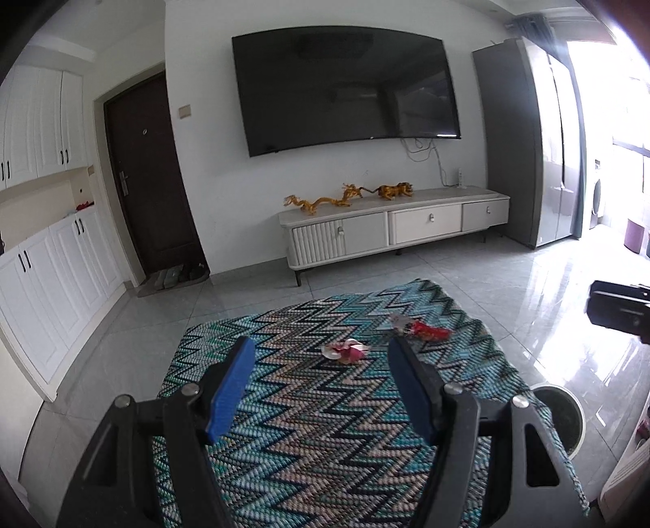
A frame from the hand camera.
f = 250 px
depth from camera for the crumpled pink-and-white wrapper at (x=345, y=351) Answer: Approximately 0.36 m
Is it more than 0.14 m from the camera to the zigzag-patterned teal woven cloth at (x=308, y=426)? Yes or no? Answer: Yes
Depth ordering question: the crinkled red-and-silver foil wrapper at (x=422, y=328) in front of the surface at (x=494, y=97) relative to the camera? Yes or no? Answer: Yes
What's the depth to the surface at (x=347, y=192)? Answer: Approximately 1.53 m
How much distance lies between the crumpled pink-and-white wrapper at (x=345, y=351) and the crinkled red-and-silver foil wrapper at (x=422, y=328), point to point? Answer: Approximately 0.14 m
How much extra depth does the surface at (x=202, y=267) have over the surface at (x=172, y=307)? Answer: Approximately 0.37 m
